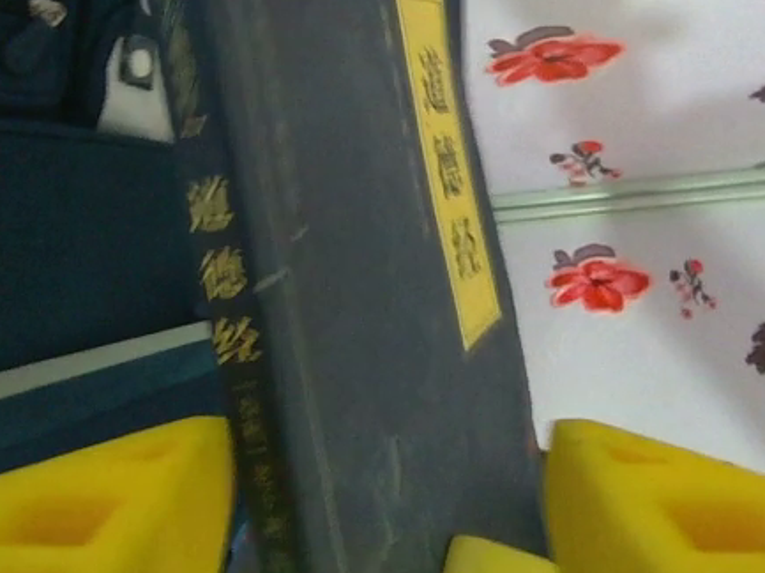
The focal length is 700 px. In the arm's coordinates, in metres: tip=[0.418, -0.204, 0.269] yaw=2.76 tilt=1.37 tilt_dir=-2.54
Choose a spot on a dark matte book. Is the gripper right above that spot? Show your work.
Dark matte book: at (329, 266)
Spot straight below the gripper: (322, 412)
Error right in the image ≈ 0.001 m
Error up in the image ≈ 0.023 m
Image right, in the arm's axes = (cos(yaw), sin(yaw)) = (cos(2.76), sin(2.76)) = (-0.928, 0.372)
Image up, in the arm's axes = (-sin(yaw), cos(yaw)) = (-0.372, -0.928)
Move = error right * image right + error up * image up = 0.001 * (-0.928, 0.372) + 0.023 * (-0.372, -0.928) = (-0.009, -0.021) m
New position = tip + move = (0.418, -0.204) + (-0.009, -0.021) = (0.409, -0.225) m
Distance to move = sqrt((-0.009)^2 + (-0.021)^2) = 0.023 m
Lined up (within 0.02 m)? 0.023 >= 0.02, so no
